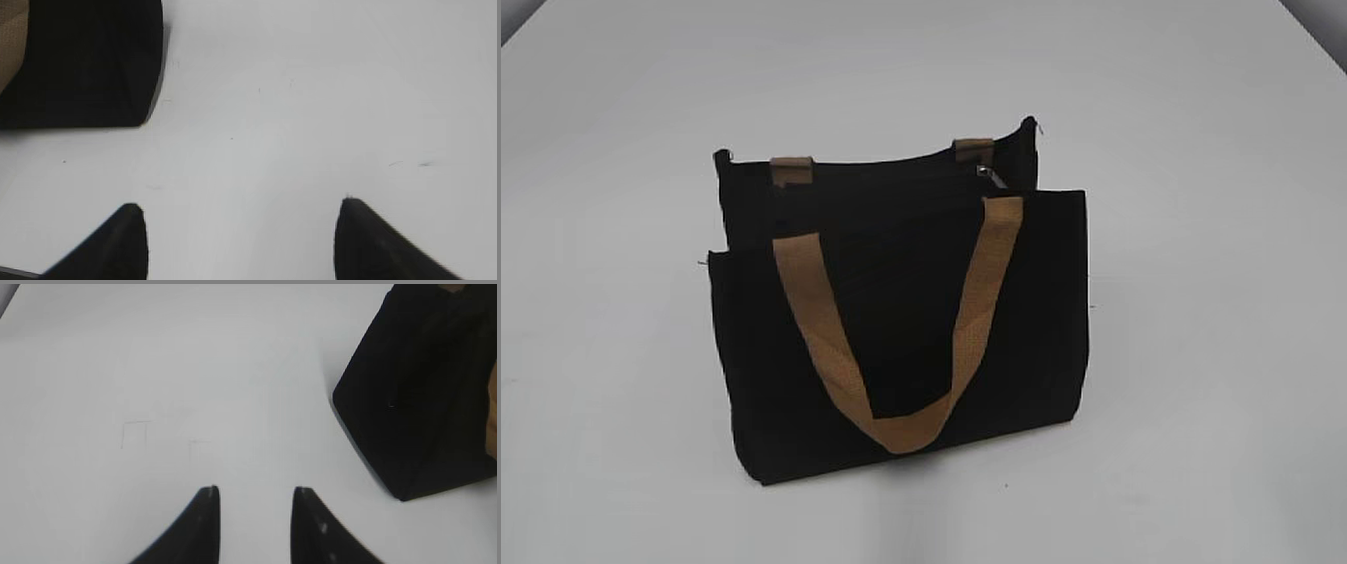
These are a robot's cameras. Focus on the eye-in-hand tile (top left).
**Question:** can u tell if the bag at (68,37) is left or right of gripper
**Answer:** Left, that's it.

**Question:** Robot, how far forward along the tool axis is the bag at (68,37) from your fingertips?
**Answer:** The bag at (68,37): 0.255 meters.

